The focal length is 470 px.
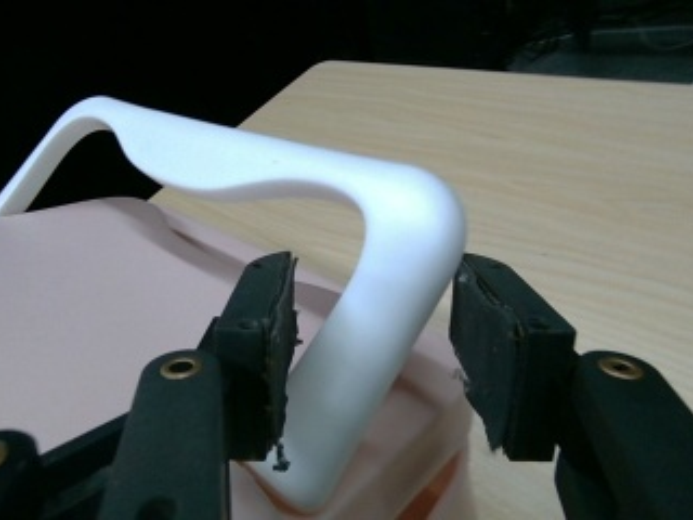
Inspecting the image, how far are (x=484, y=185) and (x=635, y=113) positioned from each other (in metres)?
0.152

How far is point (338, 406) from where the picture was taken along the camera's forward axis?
8.7 centimetres

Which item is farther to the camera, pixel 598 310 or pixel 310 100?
pixel 310 100

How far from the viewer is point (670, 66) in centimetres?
149.1

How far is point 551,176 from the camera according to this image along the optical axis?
398mm

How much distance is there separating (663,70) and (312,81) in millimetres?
1372

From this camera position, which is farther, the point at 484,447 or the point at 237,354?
the point at 484,447

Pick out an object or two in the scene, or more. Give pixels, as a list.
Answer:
- handle (395, 248)
- lid (37, 326)

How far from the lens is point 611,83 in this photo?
463 millimetres

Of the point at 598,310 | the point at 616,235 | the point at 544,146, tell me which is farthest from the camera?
the point at 544,146

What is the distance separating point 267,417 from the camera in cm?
7.4

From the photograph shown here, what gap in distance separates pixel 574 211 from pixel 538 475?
20.5 centimetres

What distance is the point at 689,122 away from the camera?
0.397 metres

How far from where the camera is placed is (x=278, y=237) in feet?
1.443

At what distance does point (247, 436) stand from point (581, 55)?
6.397 ft

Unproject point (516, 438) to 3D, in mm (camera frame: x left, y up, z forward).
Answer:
(-26, -27, 72)

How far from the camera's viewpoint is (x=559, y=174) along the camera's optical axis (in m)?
0.397

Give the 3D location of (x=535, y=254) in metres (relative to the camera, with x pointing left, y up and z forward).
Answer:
(-0.138, 0.004, 0.347)
